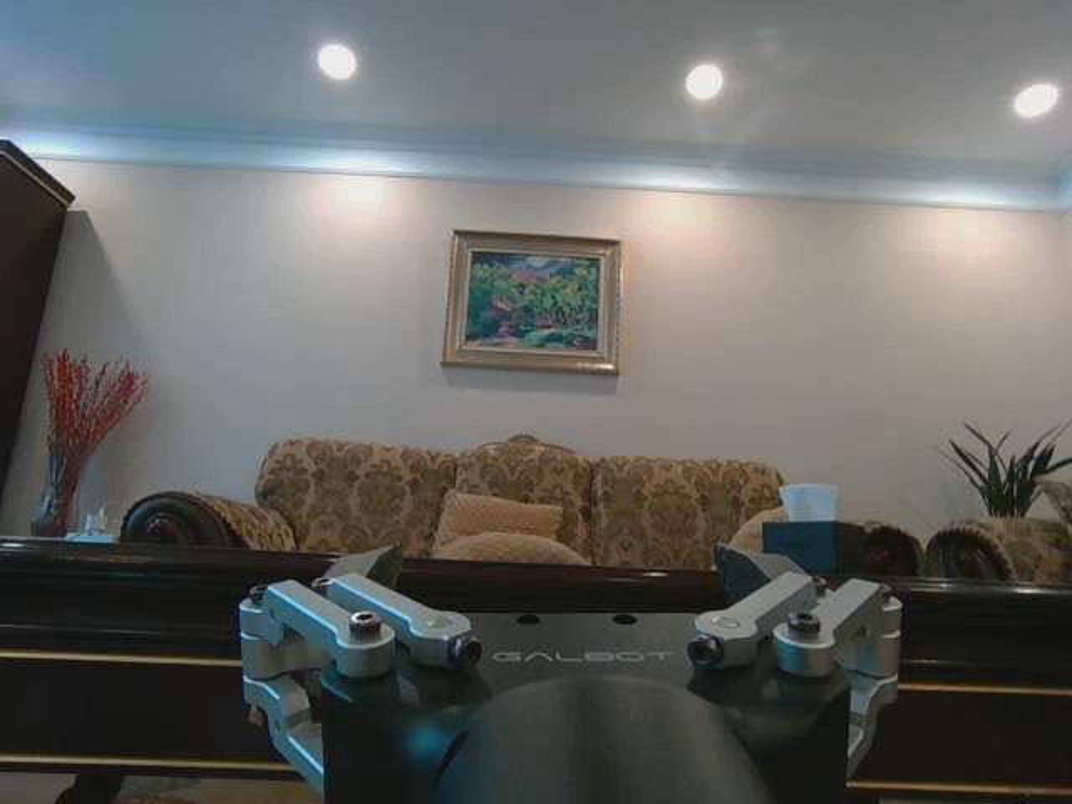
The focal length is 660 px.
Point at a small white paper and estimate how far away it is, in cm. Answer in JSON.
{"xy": [809, 501], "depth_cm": 105.8}
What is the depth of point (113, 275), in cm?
292.6
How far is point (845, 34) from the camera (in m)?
2.489
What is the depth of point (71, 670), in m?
0.610
